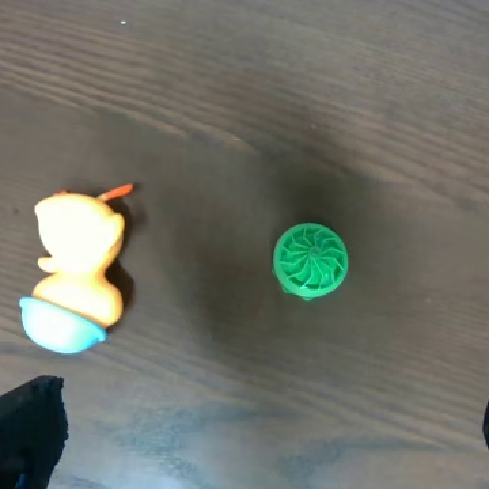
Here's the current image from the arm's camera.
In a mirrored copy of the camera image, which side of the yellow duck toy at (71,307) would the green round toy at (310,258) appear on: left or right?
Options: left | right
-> left
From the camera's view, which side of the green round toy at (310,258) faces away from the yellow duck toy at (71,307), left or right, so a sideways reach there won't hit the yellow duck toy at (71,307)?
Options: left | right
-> right
